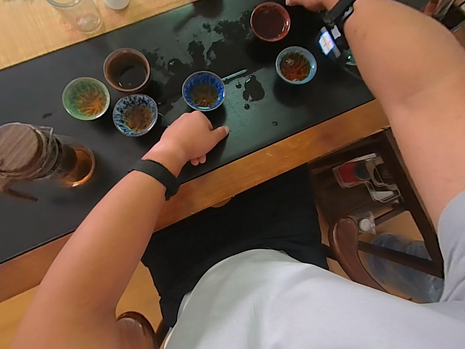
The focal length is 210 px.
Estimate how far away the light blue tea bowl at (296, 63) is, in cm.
46.9
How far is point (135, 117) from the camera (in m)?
0.41
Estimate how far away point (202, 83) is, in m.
0.43
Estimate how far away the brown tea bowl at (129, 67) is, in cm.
43.2
